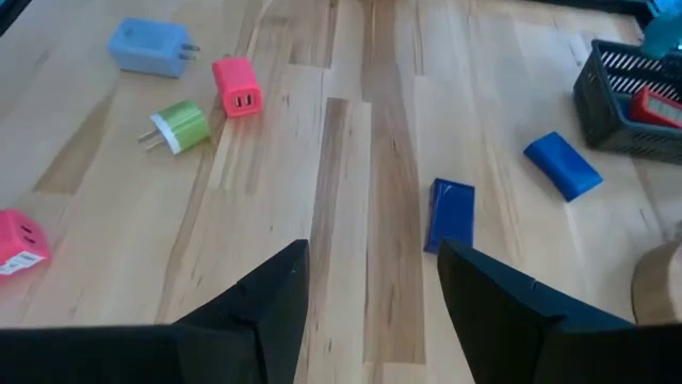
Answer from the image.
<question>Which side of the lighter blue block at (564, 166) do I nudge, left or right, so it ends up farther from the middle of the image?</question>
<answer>Left.</answer>
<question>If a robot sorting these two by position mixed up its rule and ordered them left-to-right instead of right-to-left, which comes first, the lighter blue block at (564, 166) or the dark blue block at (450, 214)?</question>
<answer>The dark blue block.</answer>
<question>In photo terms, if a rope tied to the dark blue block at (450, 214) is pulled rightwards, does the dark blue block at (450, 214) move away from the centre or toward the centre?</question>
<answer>Away from the centre.</answer>
